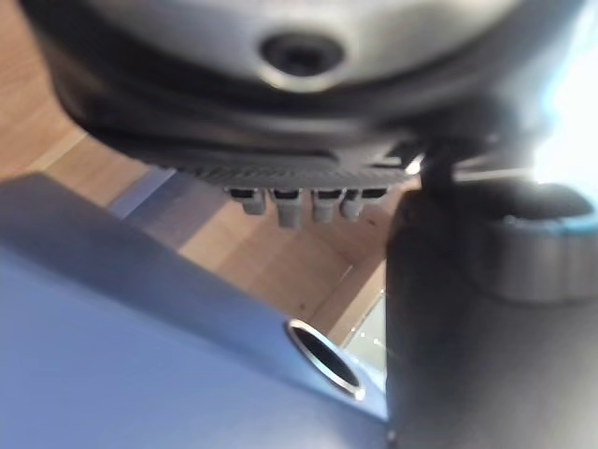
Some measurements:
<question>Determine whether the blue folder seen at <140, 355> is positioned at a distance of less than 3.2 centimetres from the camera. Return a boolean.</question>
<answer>false</answer>
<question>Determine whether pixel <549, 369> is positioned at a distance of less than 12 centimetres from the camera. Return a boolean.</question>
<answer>true</answer>
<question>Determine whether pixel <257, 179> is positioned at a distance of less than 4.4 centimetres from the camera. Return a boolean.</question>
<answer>false</answer>
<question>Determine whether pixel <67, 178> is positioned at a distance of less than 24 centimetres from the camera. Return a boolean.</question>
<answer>false</answer>
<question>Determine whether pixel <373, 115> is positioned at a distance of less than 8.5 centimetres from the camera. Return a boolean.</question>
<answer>true</answer>
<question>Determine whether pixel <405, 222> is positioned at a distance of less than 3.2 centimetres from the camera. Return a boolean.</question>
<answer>false</answer>
